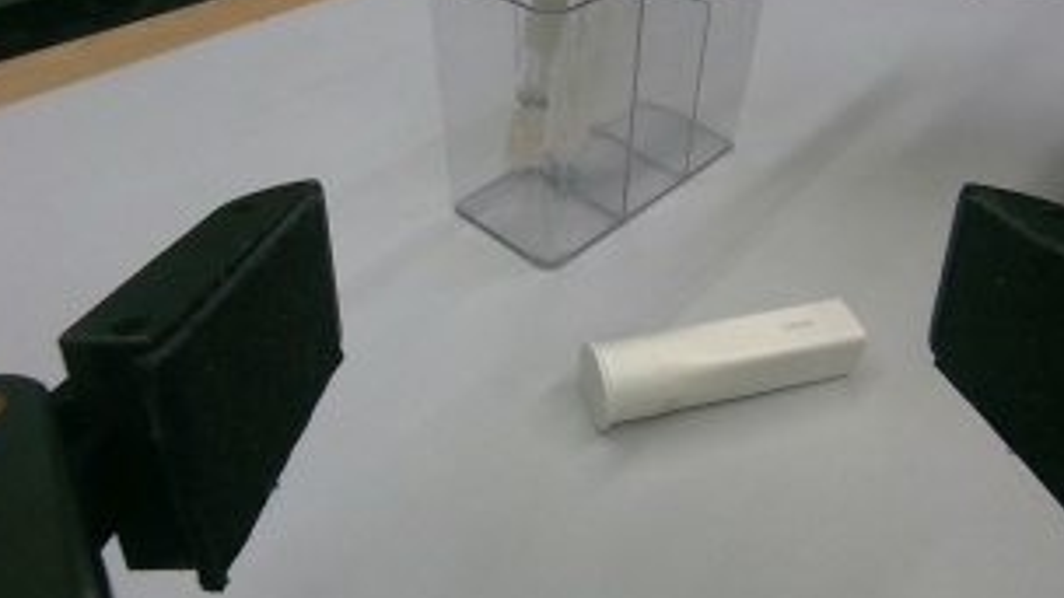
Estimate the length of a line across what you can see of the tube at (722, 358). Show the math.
Physical size ≈ 2.4 cm
Edges: (716, 323), (730, 399)
Size in the image = √((730 − 716)² + (399 − 323)²) = 77 px
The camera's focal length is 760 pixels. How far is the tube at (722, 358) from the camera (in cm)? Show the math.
Distance = focal length × physical size / size in the image = 760 × 2.4 / 77 = 23.7 cm
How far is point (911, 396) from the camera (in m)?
0.25
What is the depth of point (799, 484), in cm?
22.2
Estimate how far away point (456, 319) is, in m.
0.27
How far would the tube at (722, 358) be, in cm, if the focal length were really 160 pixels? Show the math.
Distance = focal length × physical size / size in the image = 160 × 2.4 / 77 = 5.0 cm
